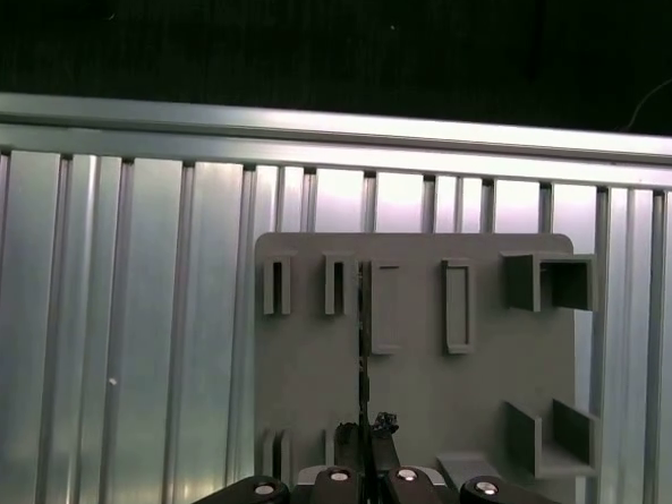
the plate near (425,395) range from camera: 285 millimetres.
the spot at pixel (572,90) range from camera: 1151 millimetres.
the spot at pixel (85,476) range from camera: 283 millimetres.
the spot at pixel (415,231) range from camera: 295 millimetres.
